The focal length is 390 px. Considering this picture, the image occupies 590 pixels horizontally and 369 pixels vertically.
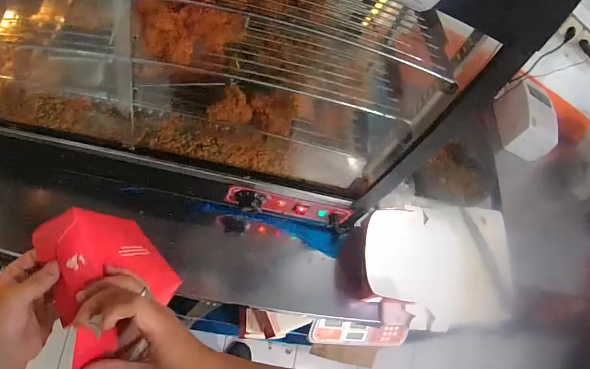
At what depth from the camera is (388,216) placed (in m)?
0.809

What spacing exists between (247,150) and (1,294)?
1.527ft

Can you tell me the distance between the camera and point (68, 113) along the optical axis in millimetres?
574

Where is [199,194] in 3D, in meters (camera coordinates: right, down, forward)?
(-0.170, 0.018, 0.682)

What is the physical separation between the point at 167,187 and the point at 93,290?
39.0 centimetres

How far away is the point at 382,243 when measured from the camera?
0.774 meters

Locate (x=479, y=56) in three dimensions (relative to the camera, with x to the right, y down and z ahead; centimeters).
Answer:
(23.3, -14.8, 41.9)

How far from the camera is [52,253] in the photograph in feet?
1.045

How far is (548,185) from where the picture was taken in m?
1.216

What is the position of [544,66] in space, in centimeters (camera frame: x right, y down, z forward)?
(89.8, -38.1, 110.6)

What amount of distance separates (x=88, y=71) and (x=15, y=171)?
11.40 inches

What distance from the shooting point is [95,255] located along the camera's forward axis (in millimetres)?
334

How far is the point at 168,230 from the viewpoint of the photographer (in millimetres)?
782

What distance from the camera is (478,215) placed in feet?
3.186

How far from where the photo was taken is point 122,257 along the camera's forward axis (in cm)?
37.5
